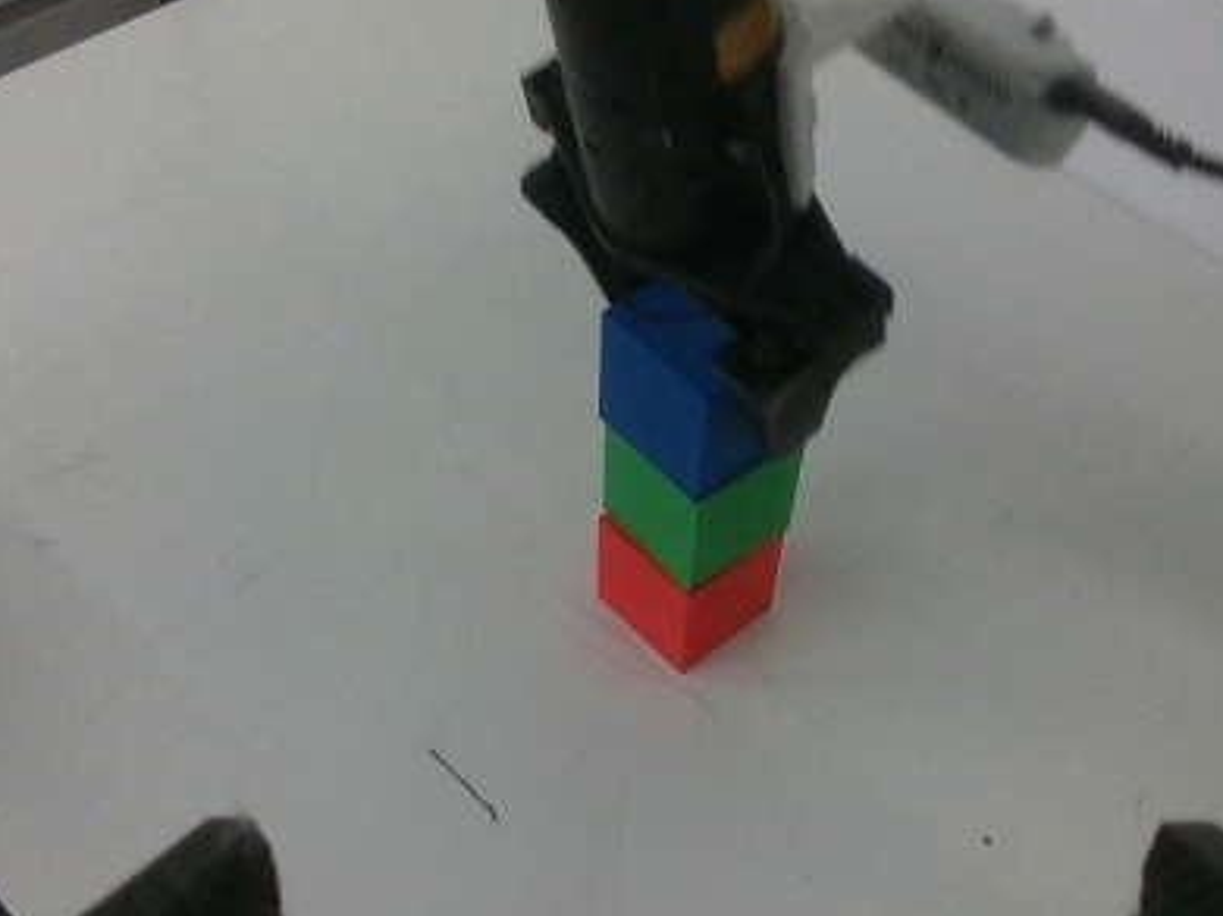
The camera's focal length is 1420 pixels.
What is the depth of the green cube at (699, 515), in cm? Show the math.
Actual size ~ 6.7 cm
Opposite edges: (605, 506), (789, 525)
Size in the image = sqrt((789 - 605)**2 + (525 - 506)**2) = 185 px
Depth = focal length * actual size / size in the image = 1420 * 6.7 / 185 = 51.4 cm
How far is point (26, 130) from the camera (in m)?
0.72
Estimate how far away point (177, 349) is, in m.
0.64
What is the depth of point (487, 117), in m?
0.74
